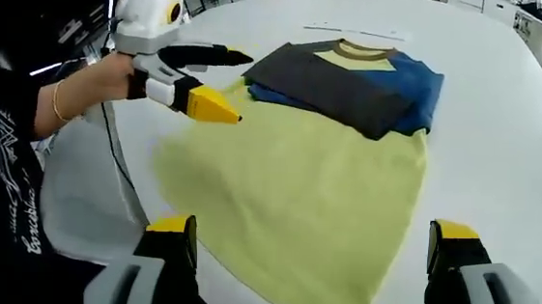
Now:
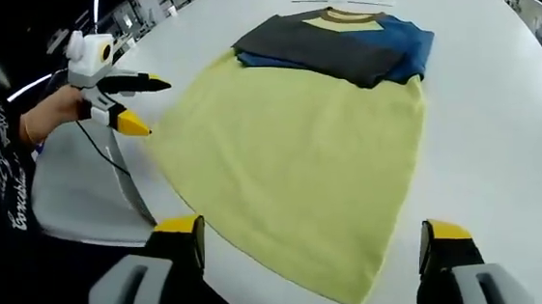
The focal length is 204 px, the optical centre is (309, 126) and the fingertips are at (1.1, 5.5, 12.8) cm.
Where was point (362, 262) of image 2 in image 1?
[352, 303]
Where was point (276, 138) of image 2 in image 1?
[282, 183]
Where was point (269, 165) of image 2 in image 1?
[273, 209]
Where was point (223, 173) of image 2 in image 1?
[228, 209]
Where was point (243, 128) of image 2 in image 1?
[250, 169]
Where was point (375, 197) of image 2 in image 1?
[370, 248]
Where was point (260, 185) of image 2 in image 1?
[263, 226]
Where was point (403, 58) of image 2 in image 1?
[411, 107]
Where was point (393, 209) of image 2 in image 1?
[385, 262]
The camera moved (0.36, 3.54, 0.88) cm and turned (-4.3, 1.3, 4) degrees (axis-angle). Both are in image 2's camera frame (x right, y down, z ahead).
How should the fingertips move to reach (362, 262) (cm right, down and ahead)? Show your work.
Same point in image 1: (352, 303)
Lens distortion: too large to triangulate
Depth ≈ 11.7 cm
Right of the camera ≈ 3.7 cm
Down from the camera ≈ 9.7 cm
Offset = (right, down, depth) - fingertips = (3.7, 9.7, 11.7) - (1.1, 5.5, 12.8) = (2.6, 4.2, -1.1) cm
Would closing now pinch that exact spot? no
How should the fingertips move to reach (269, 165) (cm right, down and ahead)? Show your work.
Same point in image 1: (273, 209)
Lens distortion: too large to triangulate
Depth ≈ 18.5 cm
Right of the camera ≈ -3.8 cm
Down from the camera ≈ 3.7 cm
Offset = (right, down, depth) - fingertips = (-3.8, 3.7, 18.5) - (1.1, 5.5, 12.8) = (-4.9, -1.8, 5.7) cm
Would closing now pinch that exact spot? no
